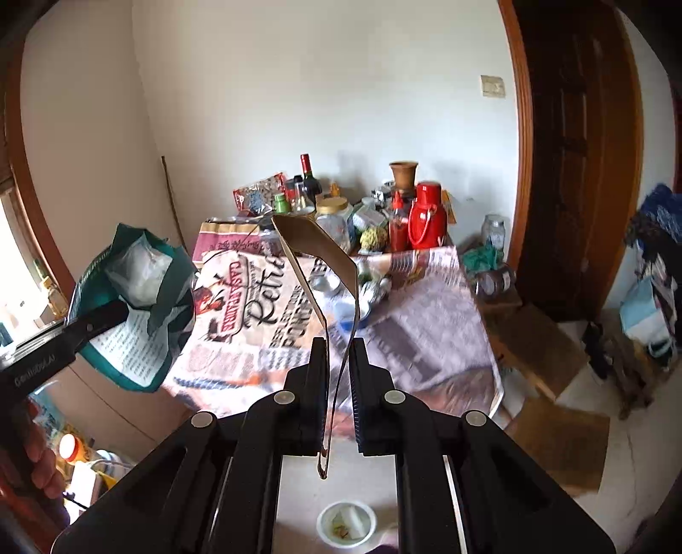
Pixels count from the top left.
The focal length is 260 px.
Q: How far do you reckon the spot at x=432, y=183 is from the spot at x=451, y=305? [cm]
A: About 31.7 centimetres apart.
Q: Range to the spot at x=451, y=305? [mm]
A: It's 532 millimetres away.
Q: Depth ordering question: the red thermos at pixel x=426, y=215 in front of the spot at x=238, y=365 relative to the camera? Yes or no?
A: No.
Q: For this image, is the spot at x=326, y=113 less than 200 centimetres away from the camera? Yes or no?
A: Yes.
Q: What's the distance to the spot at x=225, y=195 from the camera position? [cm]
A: Around 107.2 centimetres.
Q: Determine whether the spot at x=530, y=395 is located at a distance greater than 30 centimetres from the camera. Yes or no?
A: Yes.
